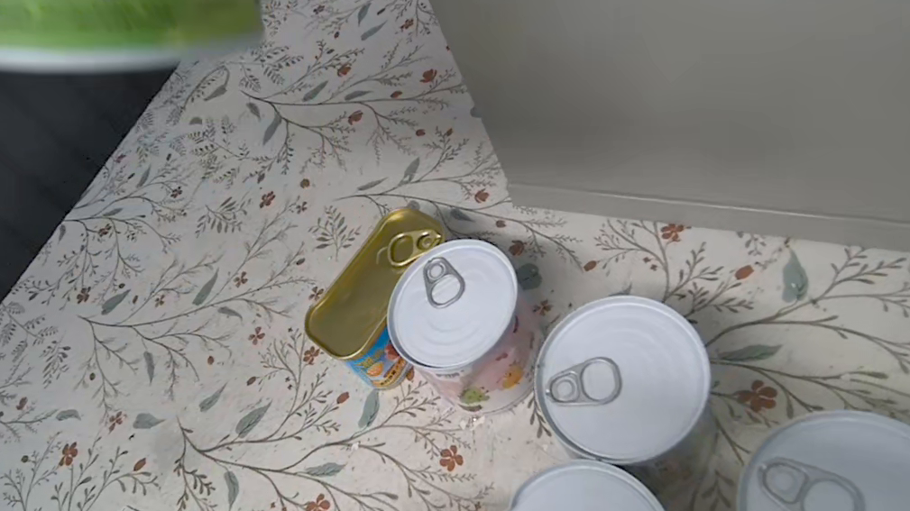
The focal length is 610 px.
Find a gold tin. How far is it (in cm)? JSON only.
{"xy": [345, 319], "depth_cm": 36.8}
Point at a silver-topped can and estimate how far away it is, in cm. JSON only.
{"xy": [622, 368], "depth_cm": 27.1}
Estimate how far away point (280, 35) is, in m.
0.682
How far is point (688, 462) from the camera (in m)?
0.281
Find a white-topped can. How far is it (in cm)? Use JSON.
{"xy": [460, 326], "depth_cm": 31.6}
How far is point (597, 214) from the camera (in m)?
0.390
